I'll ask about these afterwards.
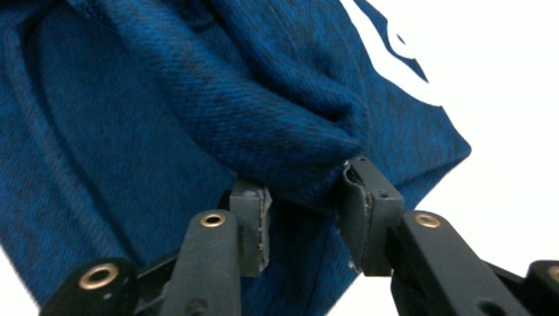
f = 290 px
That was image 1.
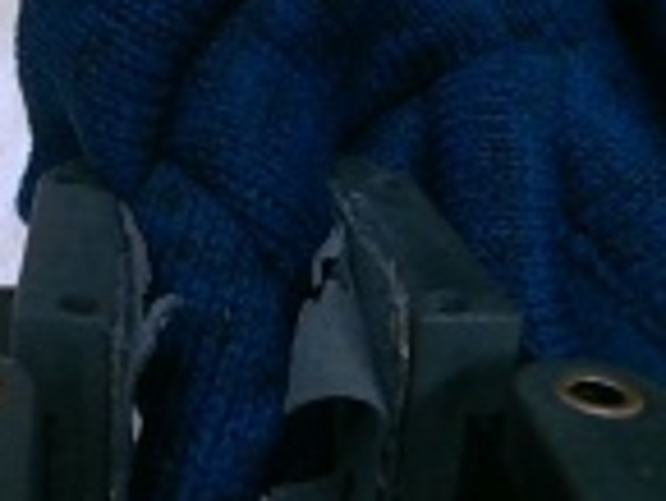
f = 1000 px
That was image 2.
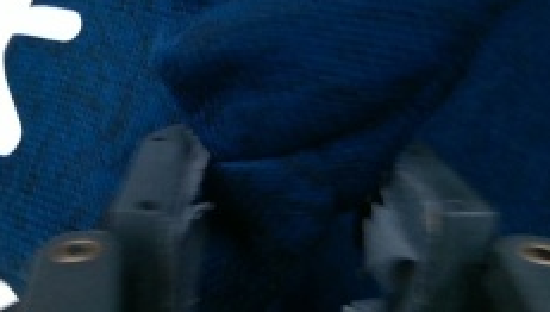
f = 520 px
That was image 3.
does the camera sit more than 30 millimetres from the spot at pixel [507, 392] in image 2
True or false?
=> true
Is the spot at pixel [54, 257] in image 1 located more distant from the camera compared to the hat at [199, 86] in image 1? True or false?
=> true
